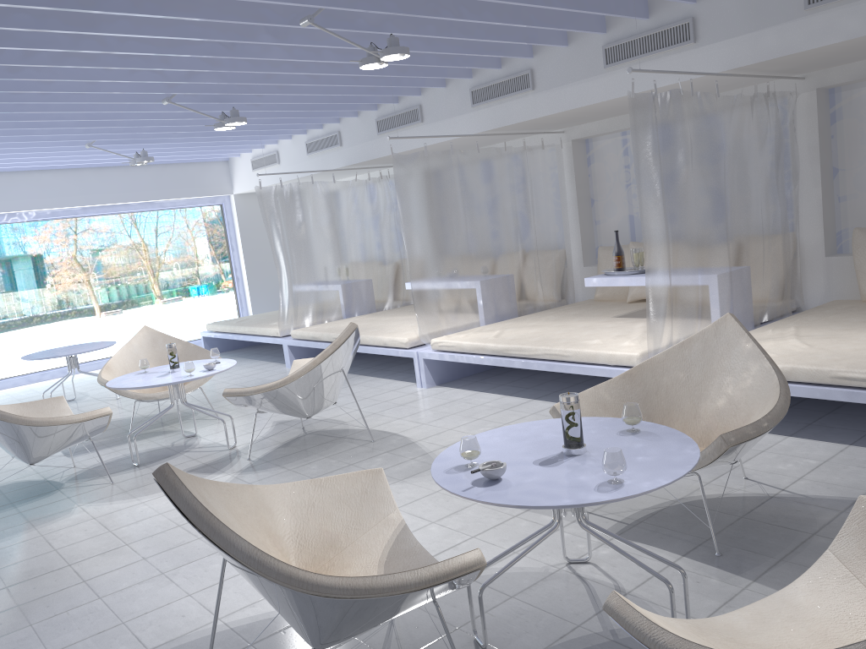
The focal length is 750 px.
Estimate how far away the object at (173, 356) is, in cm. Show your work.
Endpoints: (171, 342), (174, 370)
Actual span ~ 18.7 cm
Span in the image = sqrt((174 - 171)**2 + (370 - 342)**2) = 28 px
Distance = focal length * actual span / span in the image = 750 * 18.7 / 28 = 500.9 cm
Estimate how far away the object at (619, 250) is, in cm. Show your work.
Endpoints: (617, 230), (617, 271)
Actual span ~ 30.5 cm
Span in the image = 271 - 230 = 41 px
Distance = focal length * actual span / span in the image = 750 * 30.5 / 41 = 557.9 cm
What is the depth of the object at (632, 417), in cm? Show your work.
Endpoints: (633, 402), (633, 433)
Actual span ~ 10.4 cm
Span in the image = 433 - 402 = 31 px
Distance = focal length * actual span / span in the image = 750 * 10.4 / 31 = 251.6 cm
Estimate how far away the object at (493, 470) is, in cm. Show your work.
Endpoints: (479, 469), (506, 469)
Actual span ~ 8.0 cm
Span in the image = 506 - 479 = 27 px
Distance = focal length * actual span / span in the image = 750 * 8.0 / 27 = 222.2 cm
